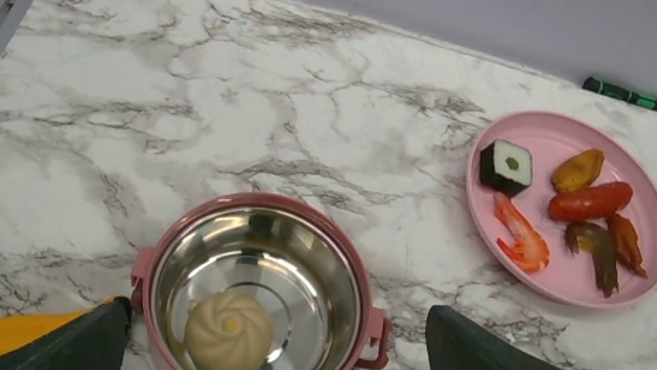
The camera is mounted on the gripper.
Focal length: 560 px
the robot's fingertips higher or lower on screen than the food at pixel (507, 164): lower
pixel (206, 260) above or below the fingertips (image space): above
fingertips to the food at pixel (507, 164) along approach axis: 11.3 in
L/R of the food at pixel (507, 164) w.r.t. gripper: right
